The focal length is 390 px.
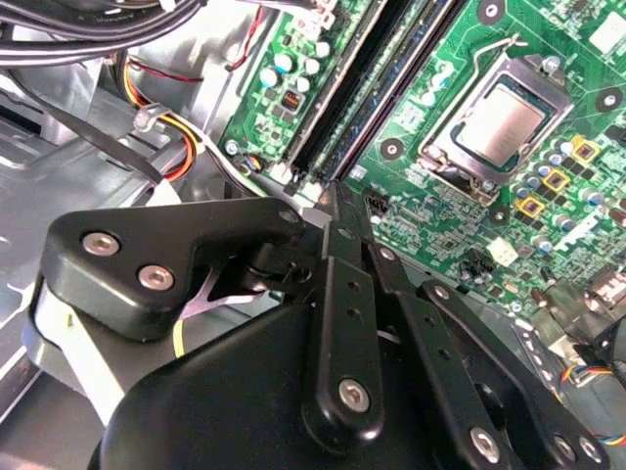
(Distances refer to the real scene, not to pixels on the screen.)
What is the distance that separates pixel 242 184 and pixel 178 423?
0.559ft

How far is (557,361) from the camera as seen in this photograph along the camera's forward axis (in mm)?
232

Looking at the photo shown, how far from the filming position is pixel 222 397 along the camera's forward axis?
6.2 centimetres

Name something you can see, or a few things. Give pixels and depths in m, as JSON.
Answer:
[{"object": "processor socket", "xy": [494, 121], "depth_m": 0.190}]

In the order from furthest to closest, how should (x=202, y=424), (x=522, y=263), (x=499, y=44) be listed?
(x=522, y=263) > (x=499, y=44) > (x=202, y=424)

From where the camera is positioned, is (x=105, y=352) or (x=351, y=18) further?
(x=351, y=18)

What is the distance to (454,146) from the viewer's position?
19.9 cm

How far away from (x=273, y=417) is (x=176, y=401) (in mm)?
16

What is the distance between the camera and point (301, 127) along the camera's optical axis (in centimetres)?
18.9

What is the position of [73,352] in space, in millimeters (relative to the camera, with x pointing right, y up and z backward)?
(-45, -23, -73)

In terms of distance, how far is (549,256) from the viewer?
0.764 ft

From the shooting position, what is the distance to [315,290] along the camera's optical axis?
0.097 m

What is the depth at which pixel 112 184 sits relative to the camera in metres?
0.139

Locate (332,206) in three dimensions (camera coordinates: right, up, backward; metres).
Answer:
(0.008, 0.010, -0.154)

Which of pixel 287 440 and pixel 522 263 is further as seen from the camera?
pixel 522 263

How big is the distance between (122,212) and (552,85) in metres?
0.193

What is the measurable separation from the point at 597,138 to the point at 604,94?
0.072 feet

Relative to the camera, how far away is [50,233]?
0.234 feet
